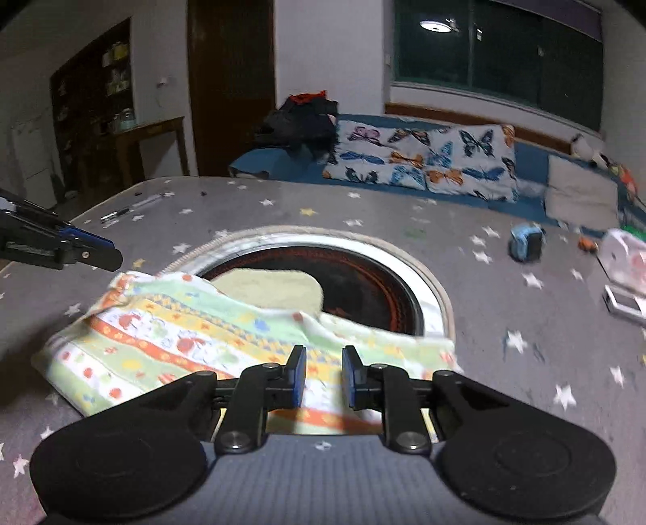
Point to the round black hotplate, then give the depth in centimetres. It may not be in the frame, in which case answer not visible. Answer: column 363, row 283, 30.3 centimetres
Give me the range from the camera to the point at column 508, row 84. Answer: about 182.9 centimetres
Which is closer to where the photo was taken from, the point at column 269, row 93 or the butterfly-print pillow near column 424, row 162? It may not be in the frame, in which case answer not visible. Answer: the butterfly-print pillow near column 424, row 162
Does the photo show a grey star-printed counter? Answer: yes
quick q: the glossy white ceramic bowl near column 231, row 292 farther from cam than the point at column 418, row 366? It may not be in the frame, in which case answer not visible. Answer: not visible
